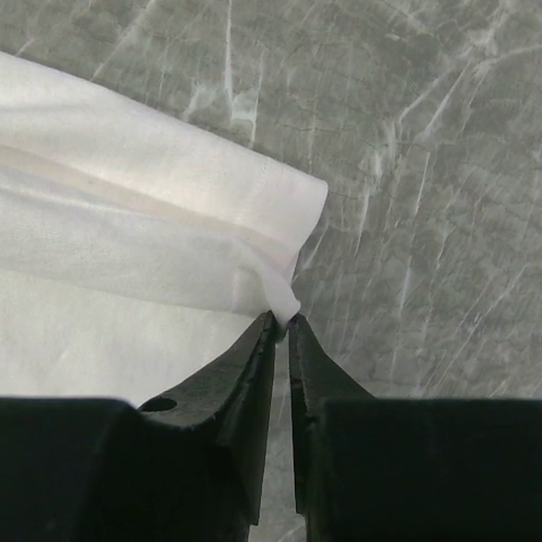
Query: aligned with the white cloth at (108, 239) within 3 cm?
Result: No.
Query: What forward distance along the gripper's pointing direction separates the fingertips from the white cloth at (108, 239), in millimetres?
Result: 12
